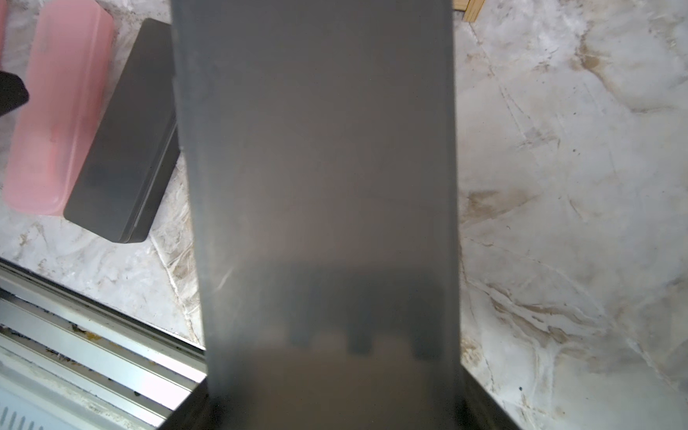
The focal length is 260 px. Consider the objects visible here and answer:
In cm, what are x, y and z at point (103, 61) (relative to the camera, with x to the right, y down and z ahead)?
(-25.6, -15.2, 27.8)

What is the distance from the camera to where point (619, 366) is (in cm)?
20.3

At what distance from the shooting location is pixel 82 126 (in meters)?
0.263

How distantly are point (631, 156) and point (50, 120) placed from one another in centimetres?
53.4

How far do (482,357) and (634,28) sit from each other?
289 millimetres

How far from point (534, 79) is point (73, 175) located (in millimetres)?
443

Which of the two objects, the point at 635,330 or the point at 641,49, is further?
the point at 641,49

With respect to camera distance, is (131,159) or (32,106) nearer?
(131,159)

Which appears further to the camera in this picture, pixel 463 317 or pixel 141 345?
pixel 141 345

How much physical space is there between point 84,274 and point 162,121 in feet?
0.548

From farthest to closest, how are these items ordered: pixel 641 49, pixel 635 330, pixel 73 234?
pixel 73 234
pixel 641 49
pixel 635 330

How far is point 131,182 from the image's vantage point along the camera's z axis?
0.236m

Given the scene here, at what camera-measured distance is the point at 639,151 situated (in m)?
0.218

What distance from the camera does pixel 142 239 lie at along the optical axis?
253 millimetres

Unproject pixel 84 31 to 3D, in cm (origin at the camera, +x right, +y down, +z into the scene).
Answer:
(-26.8, -17.7, 27.1)

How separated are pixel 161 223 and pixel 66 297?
0.123 meters

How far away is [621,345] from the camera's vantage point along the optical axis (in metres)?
0.204

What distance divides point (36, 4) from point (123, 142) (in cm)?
23.6

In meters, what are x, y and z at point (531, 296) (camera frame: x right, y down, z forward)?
(0.153, 0.062, 0.215)

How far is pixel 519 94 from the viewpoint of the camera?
0.766ft

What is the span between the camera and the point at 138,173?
0.237m

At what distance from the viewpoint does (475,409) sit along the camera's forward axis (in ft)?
0.237

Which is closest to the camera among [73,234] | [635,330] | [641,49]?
[635,330]
